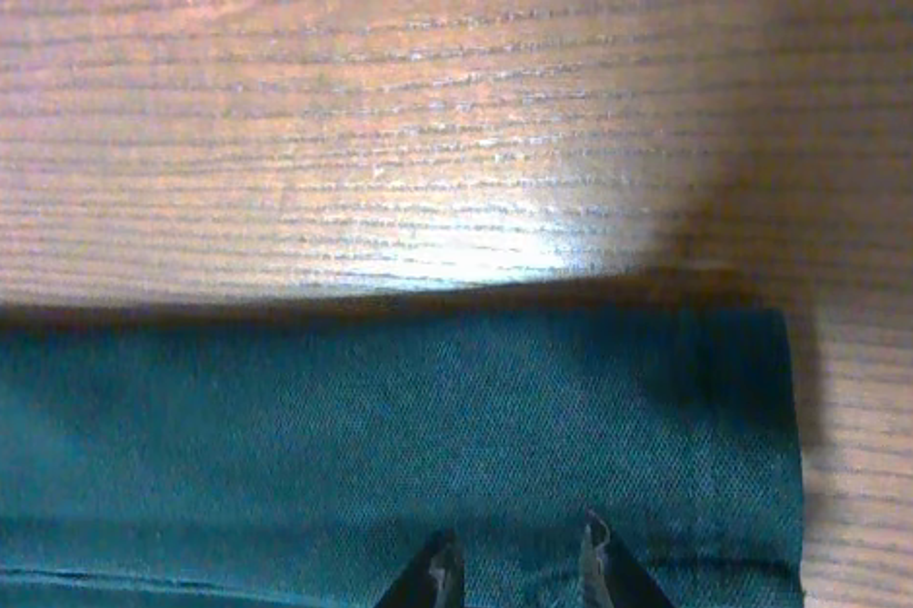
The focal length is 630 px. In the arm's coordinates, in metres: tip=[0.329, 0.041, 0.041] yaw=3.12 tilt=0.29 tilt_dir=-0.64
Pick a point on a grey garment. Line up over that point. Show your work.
Grey garment: at (183, 484)
Spot straight below the gripper: (560, 468)
Offset right in the image ~ -0.096 m
Offset up in the image ~ -0.016 m
Image right, in the arm's axes = (cos(yaw), sin(yaw)) = (cos(3.12), sin(3.12)) = (-1.000, 0.022)
Image up, in the arm's axes = (-sin(yaw), cos(yaw)) = (-0.022, -1.000)
Move = offset right * image right + offset up * image up = -0.096 * (-1.000, 0.022) + (-0.016) * (-0.022, -1.000) = (0.096, 0.014) m
Target = tip + move = (0.329, 0.041) + (0.096, 0.014) = (0.425, 0.055) m
Distance to move = sqrt(0.096**2 + 0.014**2) = 0.097 m
Lined up to begin with (within 0.02 m)? 0.097 >= 0.02, so no
